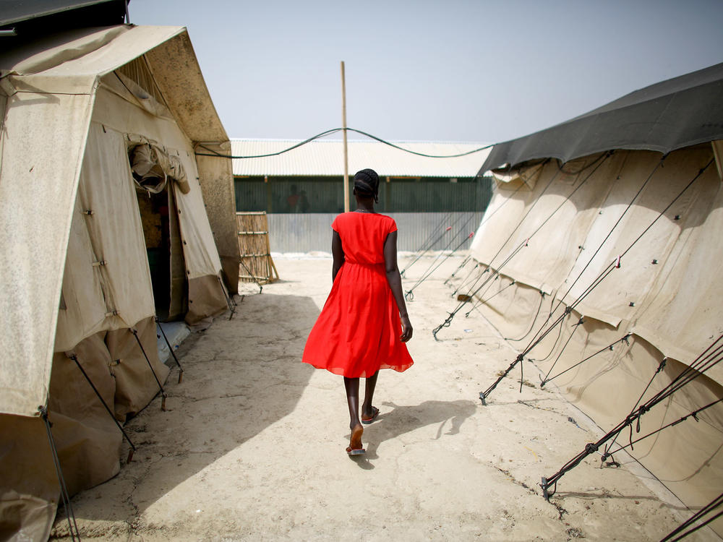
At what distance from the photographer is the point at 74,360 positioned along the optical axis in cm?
288

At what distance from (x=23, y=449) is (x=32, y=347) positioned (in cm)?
61

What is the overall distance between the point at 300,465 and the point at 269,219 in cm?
1251

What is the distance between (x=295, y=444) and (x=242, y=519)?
2.61ft

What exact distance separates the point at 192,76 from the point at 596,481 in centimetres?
602

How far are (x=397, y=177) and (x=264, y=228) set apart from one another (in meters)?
6.94

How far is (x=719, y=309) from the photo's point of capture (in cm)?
284

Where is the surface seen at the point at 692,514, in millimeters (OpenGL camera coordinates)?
(1909, -1401, -2494)

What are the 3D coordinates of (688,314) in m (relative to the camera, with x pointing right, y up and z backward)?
(2.33, -0.31, -3.08)

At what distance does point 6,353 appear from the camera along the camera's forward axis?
2.22 meters

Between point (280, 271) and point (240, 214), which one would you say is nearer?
point (240, 214)

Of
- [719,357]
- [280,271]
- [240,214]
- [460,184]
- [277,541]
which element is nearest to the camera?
[277,541]

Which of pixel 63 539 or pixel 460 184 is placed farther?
pixel 460 184

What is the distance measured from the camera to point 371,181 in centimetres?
299

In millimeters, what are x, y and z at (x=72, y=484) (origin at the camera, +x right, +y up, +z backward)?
(-1716, -1269, -2572)

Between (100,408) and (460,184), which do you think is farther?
(460,184)

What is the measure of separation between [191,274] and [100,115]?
2.70 m

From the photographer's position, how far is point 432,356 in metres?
5.13

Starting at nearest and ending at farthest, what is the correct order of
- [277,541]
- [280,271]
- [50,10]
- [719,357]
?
1. [277,541]
2. [719,357]
3. [50,10]
4. [280,271]

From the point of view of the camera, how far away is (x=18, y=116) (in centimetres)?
255

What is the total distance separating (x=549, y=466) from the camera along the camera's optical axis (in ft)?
9.65

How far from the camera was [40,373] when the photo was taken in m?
2.20

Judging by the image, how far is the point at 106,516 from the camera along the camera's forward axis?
242 cm
